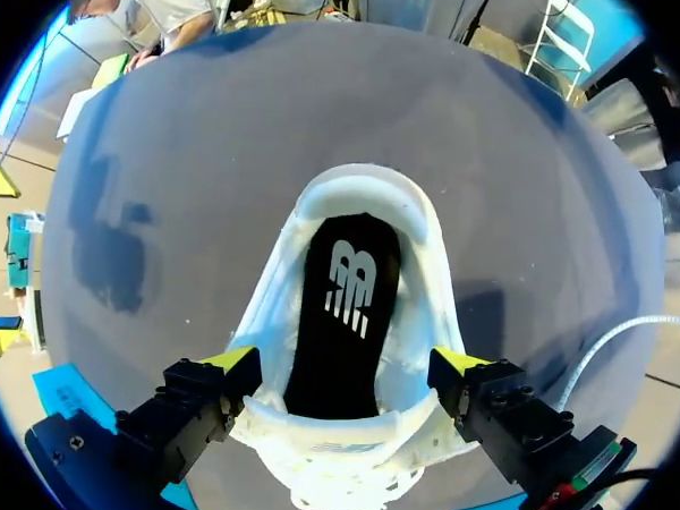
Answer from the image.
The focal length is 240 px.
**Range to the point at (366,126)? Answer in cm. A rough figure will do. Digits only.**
19

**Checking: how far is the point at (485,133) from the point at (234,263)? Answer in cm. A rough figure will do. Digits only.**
27

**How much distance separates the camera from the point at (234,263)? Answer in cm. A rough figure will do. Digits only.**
20

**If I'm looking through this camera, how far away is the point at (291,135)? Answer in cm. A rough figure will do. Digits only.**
20

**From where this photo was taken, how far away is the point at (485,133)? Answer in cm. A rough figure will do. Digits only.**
19

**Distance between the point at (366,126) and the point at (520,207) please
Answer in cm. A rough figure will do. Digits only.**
17

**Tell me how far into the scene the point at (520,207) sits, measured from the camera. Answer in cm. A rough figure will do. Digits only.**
18

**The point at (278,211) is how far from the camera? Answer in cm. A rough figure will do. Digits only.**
19

